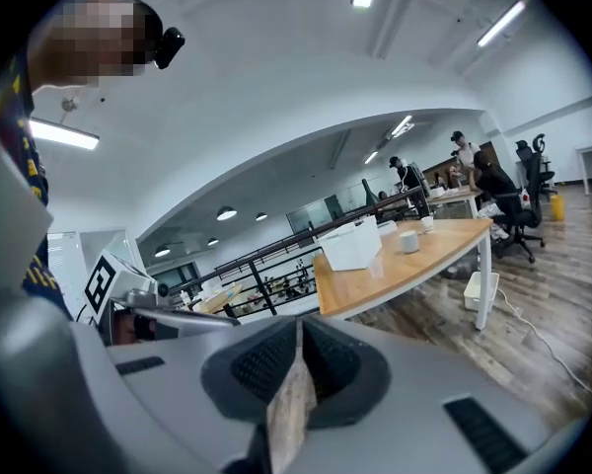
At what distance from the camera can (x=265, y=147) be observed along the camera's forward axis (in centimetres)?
174.2

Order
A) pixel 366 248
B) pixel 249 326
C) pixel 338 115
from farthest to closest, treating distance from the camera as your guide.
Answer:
1. pixel 338 115
2. pixel 366 248
3. pixel 249 326

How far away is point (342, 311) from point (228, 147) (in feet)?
7.46

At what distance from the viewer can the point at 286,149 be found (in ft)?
6.13

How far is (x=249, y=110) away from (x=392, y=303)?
306.5cm

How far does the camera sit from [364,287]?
0.54 metres

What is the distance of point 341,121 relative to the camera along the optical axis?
1.65 meters

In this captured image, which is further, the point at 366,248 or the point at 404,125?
the point at 404,125

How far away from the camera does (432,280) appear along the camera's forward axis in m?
1.26

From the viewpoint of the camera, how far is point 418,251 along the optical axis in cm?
59.4

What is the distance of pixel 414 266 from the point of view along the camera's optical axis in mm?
503

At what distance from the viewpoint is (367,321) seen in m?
1.23

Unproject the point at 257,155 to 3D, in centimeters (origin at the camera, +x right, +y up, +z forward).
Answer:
(-50.1, 104.9, 175.5)

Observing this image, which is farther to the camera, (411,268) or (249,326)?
(411,268)

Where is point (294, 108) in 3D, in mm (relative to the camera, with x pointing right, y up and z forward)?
(-26, 1780, 1693)

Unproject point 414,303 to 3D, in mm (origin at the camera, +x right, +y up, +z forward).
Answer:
(1147, -636, 1125)

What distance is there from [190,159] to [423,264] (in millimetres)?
2810

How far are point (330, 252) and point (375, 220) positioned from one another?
0.37m

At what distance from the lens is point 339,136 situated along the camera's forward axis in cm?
411.4

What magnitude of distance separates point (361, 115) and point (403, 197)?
4.172 ft

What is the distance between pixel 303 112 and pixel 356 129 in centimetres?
325.3

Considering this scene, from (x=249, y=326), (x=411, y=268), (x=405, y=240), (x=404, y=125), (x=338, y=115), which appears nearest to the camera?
(x=249, y=326)

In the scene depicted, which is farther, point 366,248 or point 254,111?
point 254,111
